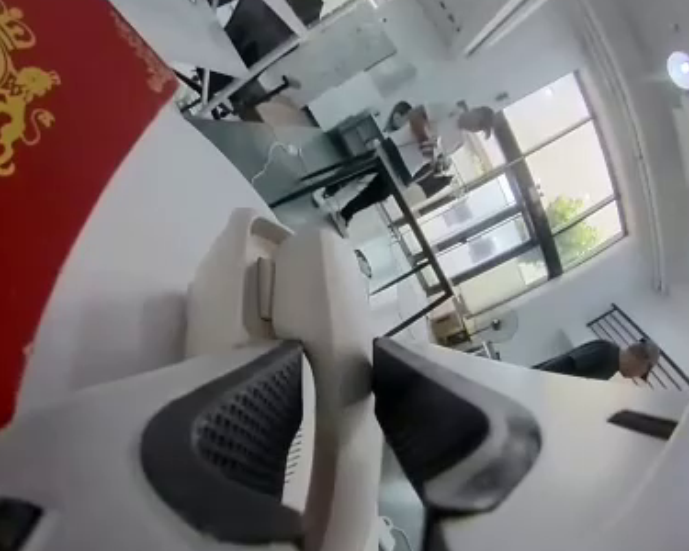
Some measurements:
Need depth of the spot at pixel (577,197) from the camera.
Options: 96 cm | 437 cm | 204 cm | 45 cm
437 cm
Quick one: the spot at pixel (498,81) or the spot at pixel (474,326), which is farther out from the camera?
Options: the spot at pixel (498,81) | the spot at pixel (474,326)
the spot at pixel (474,326)
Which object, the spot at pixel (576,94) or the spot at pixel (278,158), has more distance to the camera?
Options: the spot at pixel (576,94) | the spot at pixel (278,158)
the spot at pixel (576,94)
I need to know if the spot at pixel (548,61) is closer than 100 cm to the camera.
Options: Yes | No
No
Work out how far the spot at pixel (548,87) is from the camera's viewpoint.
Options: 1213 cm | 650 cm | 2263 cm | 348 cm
348 cm
